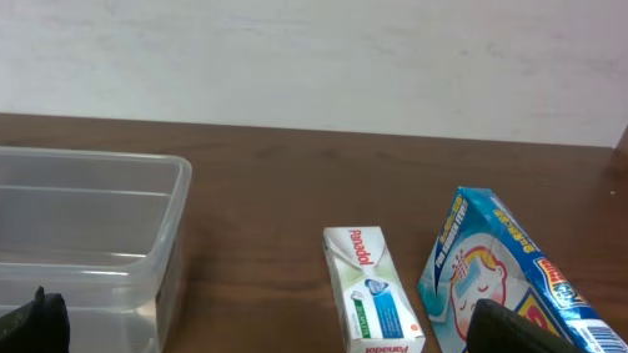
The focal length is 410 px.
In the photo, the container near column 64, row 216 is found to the left of the gripper.
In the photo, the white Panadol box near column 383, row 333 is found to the right of the gripper.
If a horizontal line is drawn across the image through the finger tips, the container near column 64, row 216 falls above it.
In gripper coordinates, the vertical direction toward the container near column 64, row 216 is down.
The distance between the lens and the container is 33.7 centimeters.
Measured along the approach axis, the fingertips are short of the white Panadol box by 13.3 centimeters.
